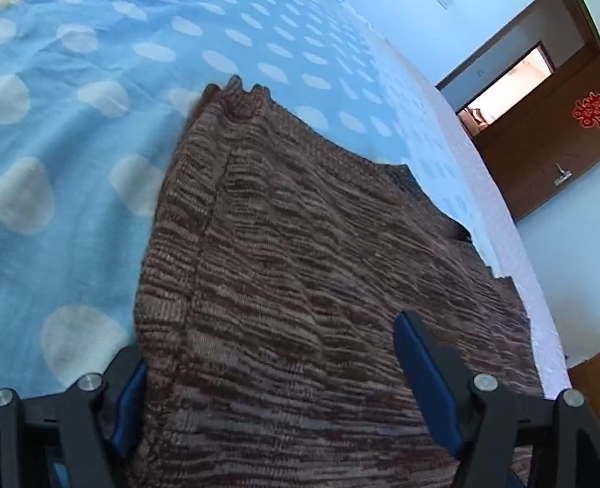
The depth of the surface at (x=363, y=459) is 0.114 meters.
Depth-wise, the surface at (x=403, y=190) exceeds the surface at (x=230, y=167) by 0.115 meters.
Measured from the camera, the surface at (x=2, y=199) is 0.080 meters away.
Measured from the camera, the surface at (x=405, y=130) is 0.406 meters away.
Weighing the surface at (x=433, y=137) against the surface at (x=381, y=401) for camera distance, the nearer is the surface at (x=381, y=401).
